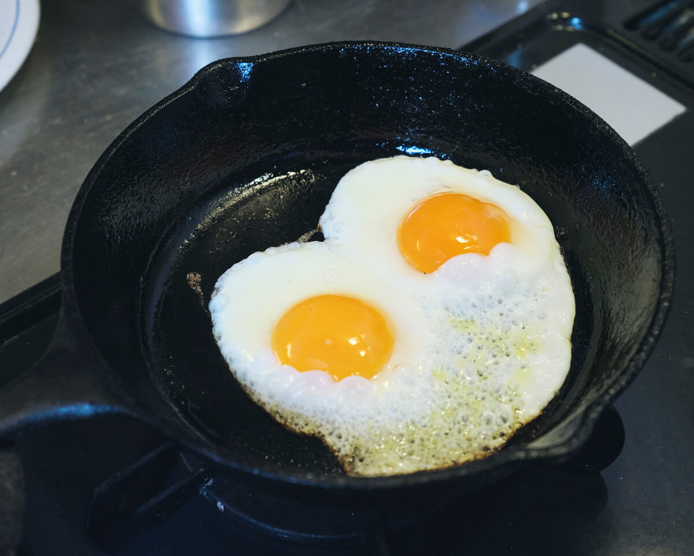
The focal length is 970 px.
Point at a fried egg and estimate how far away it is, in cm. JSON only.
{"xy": [403, 317], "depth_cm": 34.8}
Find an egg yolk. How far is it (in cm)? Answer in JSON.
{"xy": [333, 336], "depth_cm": 33.5}
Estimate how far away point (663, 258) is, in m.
0.319
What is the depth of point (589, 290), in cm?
36.3
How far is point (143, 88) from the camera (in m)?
0.469
